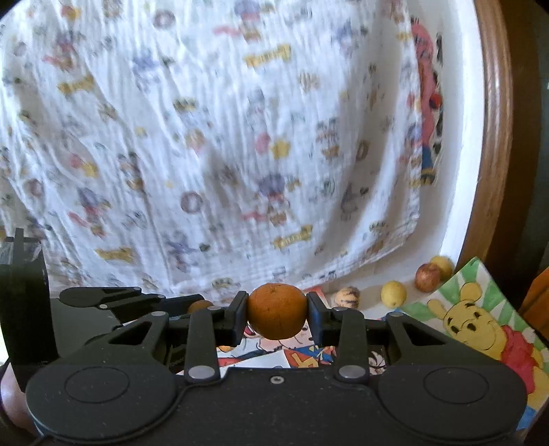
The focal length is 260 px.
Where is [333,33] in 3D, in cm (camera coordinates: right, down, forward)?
(8.6, -31.5, 29.7)

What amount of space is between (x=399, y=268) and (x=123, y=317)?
0.584m

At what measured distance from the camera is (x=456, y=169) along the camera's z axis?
501 mm

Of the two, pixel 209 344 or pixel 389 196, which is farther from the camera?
pixel 389 196

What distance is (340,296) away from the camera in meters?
0.488

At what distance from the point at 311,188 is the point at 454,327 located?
41.1 centimetres

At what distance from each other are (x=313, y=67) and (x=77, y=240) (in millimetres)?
487

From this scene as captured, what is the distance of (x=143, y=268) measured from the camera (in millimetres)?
400

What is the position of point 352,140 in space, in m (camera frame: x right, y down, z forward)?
(0.122, -0.155, 0.380)

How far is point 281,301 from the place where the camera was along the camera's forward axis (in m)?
0.125

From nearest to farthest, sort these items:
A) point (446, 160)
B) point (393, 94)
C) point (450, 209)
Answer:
point (393, 94) → point (446, 160) → point (450, 209)

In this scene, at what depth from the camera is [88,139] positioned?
0.969 feet

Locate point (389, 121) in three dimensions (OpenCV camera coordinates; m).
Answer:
(0.203, -0.209, 0.400)

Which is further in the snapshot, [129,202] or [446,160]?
[446,160]

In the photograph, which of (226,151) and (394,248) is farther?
(394,248)

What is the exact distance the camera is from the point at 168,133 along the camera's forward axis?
32.4 cm

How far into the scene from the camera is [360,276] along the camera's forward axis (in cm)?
55.5

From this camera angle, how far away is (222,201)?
0.378 meters

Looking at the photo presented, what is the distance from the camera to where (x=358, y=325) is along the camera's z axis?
0.270ft

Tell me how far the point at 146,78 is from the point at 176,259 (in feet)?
0.964

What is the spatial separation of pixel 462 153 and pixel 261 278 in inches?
21.73

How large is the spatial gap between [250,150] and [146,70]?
20.5cm

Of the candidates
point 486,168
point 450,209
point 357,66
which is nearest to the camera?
point 357,66
